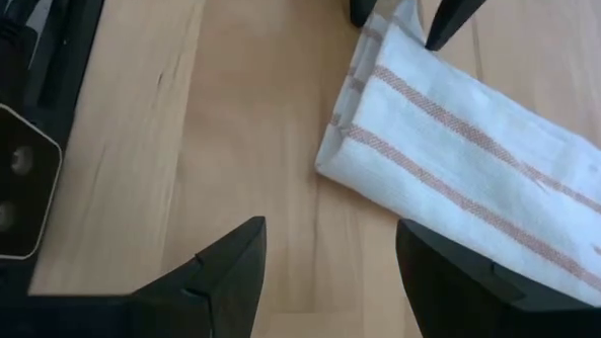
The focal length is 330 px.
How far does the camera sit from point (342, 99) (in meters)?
0.181

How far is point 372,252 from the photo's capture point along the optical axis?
16.7 cm

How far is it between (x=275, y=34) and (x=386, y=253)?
0.436 ft

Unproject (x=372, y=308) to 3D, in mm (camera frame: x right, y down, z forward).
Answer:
(35, 68, 159)

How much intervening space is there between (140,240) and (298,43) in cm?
13.1

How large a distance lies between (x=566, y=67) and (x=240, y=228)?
300mm

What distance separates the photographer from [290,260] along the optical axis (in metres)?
0.153

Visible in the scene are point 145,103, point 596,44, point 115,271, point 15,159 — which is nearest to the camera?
point 15,159

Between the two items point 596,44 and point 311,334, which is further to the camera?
point 596,44

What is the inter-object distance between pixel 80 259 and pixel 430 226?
0.540ft

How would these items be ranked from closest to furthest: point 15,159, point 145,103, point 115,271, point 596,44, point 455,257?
point 455,257
point 15,159
point 115,271
point 145,103
point 596,44

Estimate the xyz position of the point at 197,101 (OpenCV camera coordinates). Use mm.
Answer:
(-50, -33, 159)

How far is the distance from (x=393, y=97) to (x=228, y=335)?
0.481 ft

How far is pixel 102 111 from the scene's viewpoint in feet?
0.473

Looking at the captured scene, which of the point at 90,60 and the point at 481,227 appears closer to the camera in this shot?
the point at 90,60

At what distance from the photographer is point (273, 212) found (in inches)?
6.15

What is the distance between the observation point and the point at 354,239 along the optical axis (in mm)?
165

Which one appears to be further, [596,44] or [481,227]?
[596,44]

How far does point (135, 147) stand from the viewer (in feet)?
0.475

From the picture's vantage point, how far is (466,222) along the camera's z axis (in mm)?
187

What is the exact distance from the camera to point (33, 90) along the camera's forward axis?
13.7 cm

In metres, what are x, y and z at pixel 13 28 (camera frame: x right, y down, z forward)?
(-0.101, -0.049, 0.116)

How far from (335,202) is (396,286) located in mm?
53
